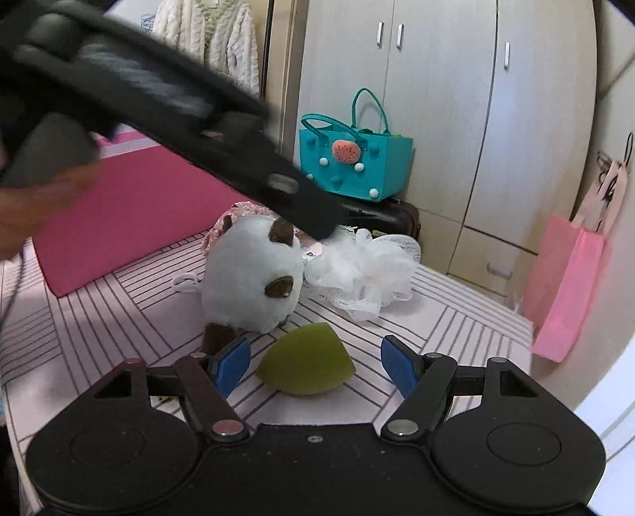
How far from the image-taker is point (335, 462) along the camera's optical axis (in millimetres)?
47

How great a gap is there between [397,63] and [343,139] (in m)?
0.358

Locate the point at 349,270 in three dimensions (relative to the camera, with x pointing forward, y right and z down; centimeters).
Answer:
(21.8, 2.6, -0.5)

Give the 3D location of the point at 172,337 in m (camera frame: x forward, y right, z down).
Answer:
(0.188, -0.099, 0.043)

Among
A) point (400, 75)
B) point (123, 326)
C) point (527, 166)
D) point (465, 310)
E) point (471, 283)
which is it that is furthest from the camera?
point (471, 283)

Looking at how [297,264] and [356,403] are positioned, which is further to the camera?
[297,264]

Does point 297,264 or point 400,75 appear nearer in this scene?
point 297,264

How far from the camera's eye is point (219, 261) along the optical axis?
181 mm

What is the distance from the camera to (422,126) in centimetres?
82.0

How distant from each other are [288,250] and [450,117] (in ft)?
2.839

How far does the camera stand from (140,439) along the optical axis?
46mm

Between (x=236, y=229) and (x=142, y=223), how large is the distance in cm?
13.4

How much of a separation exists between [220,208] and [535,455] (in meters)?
0.351

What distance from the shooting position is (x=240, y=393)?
0.160 m

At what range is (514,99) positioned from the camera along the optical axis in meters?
0.610

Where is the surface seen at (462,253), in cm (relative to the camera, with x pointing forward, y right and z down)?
(92.9, 51.1, -7.9)

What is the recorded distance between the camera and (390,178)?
815 millimetres

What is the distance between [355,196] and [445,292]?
643 mm

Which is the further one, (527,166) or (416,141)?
(416,141)

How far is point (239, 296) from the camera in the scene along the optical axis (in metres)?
0.176

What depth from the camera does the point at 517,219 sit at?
767 mm

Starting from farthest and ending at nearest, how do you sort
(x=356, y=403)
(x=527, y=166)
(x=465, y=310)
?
1. (x=527, y=166)
2. (x=465, y=310)
3. (x=356, y=403)

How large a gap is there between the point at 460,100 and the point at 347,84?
398 millimetres
